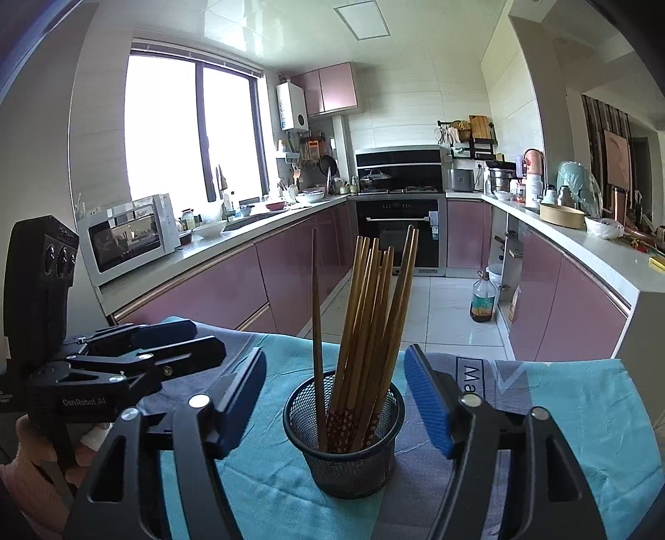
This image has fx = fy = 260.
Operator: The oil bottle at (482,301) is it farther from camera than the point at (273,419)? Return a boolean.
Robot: true
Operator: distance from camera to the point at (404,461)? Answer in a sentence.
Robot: I'd estimate 0.20 m.
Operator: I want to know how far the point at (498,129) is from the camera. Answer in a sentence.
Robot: That's 1.71 m.
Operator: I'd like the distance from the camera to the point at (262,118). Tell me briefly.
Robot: Depth: 1.93 m.
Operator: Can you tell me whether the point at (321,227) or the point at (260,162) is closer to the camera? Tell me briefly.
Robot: Closer: the point at (321,227)
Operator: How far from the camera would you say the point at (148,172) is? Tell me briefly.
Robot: Around 1.08 m.
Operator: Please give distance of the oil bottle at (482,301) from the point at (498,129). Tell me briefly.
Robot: approx 1.73 m
